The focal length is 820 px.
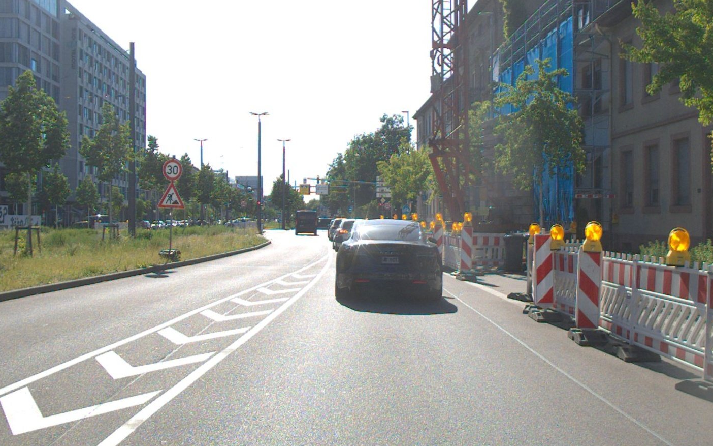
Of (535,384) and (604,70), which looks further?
(604,70)

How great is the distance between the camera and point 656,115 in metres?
27.0

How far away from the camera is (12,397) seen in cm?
687

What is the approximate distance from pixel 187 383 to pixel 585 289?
542cm

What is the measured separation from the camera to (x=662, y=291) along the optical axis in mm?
8887

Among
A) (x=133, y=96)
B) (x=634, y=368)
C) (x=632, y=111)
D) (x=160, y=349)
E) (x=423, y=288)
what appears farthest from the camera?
(x=133, y=96)

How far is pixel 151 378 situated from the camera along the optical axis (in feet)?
25.3

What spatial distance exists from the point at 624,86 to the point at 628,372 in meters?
23.8

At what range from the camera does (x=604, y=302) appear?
10432mm

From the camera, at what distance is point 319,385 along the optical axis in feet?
24.7

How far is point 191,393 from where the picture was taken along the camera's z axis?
7.11 metres

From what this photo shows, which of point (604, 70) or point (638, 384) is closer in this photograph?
point (638, 384)

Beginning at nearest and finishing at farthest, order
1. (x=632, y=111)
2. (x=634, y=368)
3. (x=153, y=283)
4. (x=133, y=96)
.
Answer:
(x=634, y=368) → (x=153, y=283) → (x=632, y=111) → (x=133, y=96)

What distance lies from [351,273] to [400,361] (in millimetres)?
5406

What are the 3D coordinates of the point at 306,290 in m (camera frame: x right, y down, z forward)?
(-1.02, 1.32, 16.96)

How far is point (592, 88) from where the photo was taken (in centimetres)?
3325

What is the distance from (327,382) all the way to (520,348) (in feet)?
9.74

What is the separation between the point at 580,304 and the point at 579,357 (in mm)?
1287

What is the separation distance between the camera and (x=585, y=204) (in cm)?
3422

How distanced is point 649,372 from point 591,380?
2.47 feet

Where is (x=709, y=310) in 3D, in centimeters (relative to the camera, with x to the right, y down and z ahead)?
(329, 78, 763)

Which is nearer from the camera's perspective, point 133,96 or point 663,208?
point 663,208

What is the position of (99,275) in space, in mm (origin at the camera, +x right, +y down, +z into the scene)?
(-5607, 1085, 17949)
